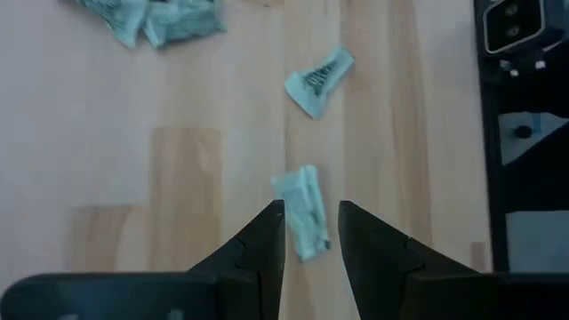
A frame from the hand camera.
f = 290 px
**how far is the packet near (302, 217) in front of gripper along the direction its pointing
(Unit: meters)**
0.077 meters.

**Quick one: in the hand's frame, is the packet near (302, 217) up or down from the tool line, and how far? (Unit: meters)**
0.048 meters down.

